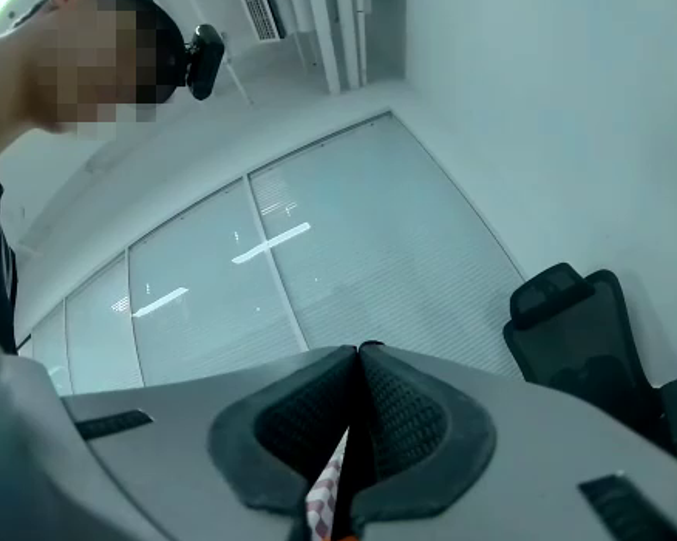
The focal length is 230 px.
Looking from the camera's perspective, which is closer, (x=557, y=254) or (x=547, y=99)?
(x=547, y=99)

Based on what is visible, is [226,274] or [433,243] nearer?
[433,243]

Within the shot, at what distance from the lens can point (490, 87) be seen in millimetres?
754

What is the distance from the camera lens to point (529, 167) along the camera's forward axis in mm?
834

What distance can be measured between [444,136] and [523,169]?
56.9 cm

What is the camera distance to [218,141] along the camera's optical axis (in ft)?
5.171

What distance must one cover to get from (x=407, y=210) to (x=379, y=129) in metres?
0.658

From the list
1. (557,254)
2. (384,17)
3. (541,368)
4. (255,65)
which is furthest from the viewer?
(255,65)

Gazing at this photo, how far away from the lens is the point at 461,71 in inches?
33.90

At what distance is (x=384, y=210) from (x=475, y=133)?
0.715m

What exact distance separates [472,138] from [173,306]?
205.7cm

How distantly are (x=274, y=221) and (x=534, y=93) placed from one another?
1428 millimetres

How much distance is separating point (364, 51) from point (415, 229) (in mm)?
1337

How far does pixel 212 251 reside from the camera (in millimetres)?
1345

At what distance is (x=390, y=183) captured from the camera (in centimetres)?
125.0

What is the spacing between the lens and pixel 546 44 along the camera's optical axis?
1.266ft

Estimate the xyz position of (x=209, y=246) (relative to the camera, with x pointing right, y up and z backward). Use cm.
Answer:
(-79.5, 12.6, -135.8)

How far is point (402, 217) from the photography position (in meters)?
1.188

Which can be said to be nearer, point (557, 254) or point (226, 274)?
point (557, 254)

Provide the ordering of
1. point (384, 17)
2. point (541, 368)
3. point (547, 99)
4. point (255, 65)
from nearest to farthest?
1. point (547, 99)
2. point (541, 368)
3. point (384, 17)
4. point (255, 65)

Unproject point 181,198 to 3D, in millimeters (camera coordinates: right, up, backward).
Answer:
(-1150, 477, -1493)

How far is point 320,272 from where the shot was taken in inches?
47.04

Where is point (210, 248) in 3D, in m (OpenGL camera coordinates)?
(-0.780, 0.117, -1.352)
